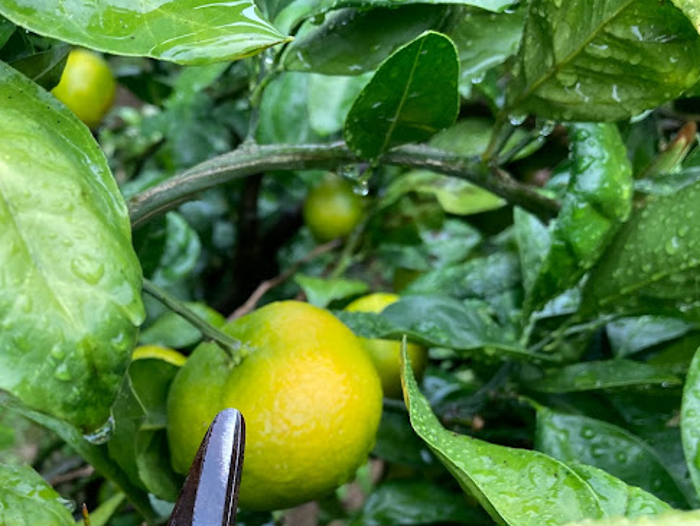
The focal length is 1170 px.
Query: the depth at the citrus fruit stem at pixel (198, 322) in centimeters?
Result: 32.2 cm.
Query: The tree branch at pixel (328, 159) — depth in centimeters?
Result: 34.9 cm.
Query: How far back from the spot at pixel (566, 52) is the spot at pixel (136, 450) along the optical axis in centimeters?
Result: 6.0 cm.
Query: Measure the tree branch at pixel (328, 159) to the citrus fruit stem at pixel (198, 322), straight line. Answer in centimeters.
Result: 6.8 cm.
